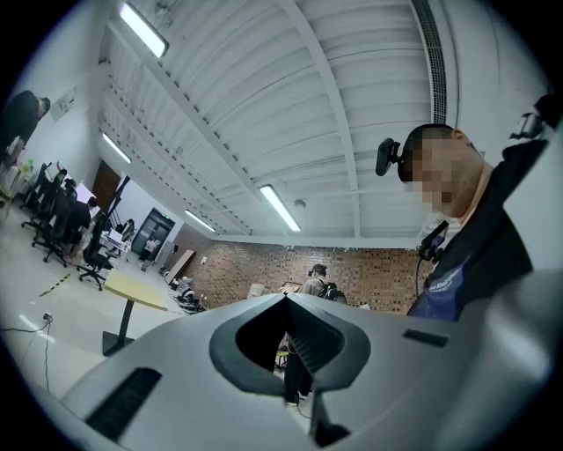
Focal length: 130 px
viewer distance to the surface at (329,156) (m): 1.52
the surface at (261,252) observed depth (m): 3.43
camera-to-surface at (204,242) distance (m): 5.16
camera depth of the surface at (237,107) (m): 1.24
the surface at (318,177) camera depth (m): 1.84
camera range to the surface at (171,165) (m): 2.17
